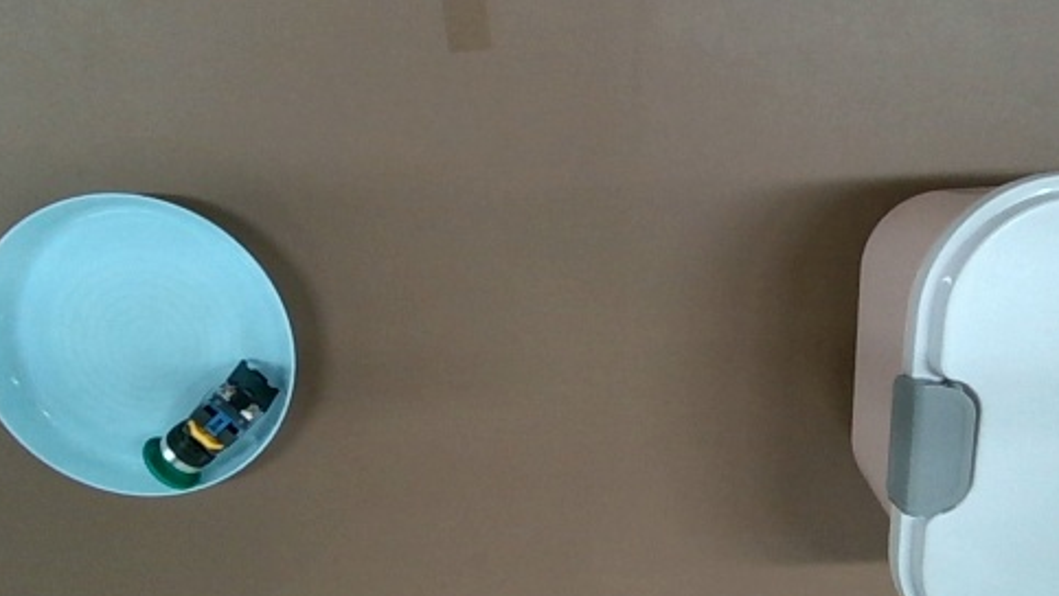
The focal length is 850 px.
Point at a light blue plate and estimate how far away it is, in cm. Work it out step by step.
Position in the image: (115, 307)
Edges: (131, 196), (131, 494)
Size in pixels = 494 − 196 = 298 px
True size ≈ 18.3 cm
Distance from the camera = focal length × true size / size in pixels = 850 × 18.3 / 298 = 52.2 cm
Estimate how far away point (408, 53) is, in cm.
47.3
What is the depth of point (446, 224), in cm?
50.0
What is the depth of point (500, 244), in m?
0.505
